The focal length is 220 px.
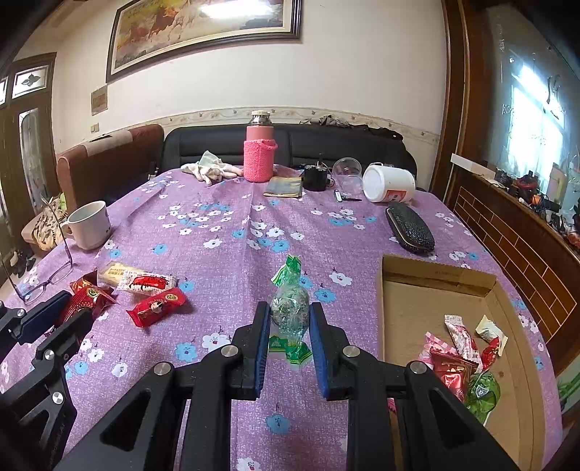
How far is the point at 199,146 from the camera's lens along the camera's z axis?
1391mm

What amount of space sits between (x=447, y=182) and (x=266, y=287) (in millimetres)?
1635

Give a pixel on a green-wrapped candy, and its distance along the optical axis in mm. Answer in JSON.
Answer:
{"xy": [290, 308], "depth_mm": 112}

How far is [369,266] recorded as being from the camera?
28.9cm

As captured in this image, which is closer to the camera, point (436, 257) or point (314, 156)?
point (436, 257)

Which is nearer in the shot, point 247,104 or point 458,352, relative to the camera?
point 458,352

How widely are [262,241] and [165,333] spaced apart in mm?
185

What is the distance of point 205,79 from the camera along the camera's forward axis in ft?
4.189

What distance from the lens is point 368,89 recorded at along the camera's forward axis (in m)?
1.245

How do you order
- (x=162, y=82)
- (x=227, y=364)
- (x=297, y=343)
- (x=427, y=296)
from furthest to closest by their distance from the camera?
(x=162, y=82)
(x=427, y=296)
(x=297, y=343)
(x=227, y=364)

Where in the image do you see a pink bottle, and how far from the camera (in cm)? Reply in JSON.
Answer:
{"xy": [259, 152], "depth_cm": 50.7}

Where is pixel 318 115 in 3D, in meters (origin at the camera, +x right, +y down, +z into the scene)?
(0.232, -0.998, 1.414)

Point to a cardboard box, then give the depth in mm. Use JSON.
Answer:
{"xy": [439, 270], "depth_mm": 239}

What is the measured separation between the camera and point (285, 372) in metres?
0.168

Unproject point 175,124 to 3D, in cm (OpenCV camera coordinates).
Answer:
(-93.8, -106.7, 150.3)

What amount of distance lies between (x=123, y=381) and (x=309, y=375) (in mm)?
172

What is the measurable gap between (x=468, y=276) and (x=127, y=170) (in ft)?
5.832

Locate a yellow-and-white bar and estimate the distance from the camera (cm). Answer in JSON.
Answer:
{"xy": [112, 273], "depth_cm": 23.5}

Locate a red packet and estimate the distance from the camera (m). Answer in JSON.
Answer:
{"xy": [158, 306], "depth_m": 0.196}

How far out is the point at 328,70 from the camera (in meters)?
1.201

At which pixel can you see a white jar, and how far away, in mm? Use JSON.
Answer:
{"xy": [388, 183], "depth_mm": 428}

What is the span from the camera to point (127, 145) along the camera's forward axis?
3.705 feet

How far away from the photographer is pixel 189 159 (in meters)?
1.413
